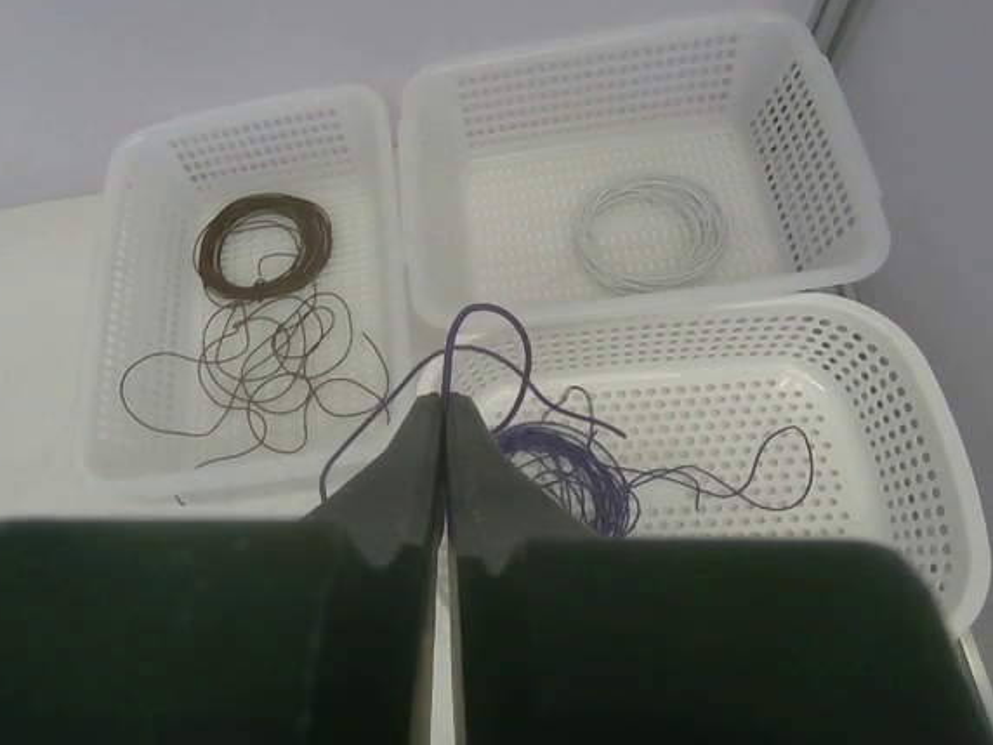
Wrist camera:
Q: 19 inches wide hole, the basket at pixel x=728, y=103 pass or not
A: yes
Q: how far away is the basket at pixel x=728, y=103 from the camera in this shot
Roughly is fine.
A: 25 inches
